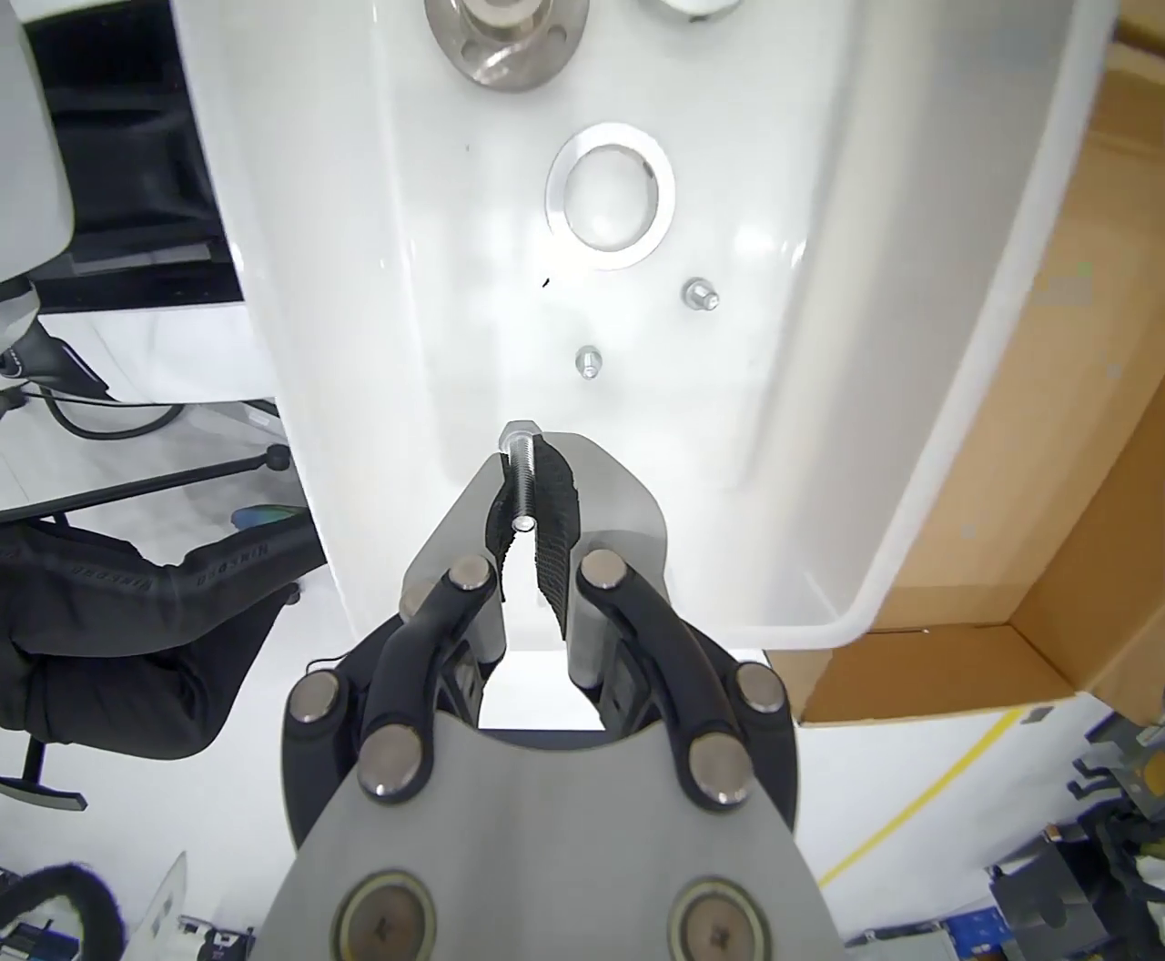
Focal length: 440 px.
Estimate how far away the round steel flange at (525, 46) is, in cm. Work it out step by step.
Physical span ≈ 4.7 cm
Opposite edges: (439, 46), (577, 46)
Apparent span = 577 - 439 = 138 px
Distance from the camera = focal length * physical span / apparent span = 440 * 4.7 / 138 = 15.0 cm
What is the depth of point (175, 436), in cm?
102.5
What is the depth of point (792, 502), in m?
0.247
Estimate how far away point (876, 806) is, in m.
2.130
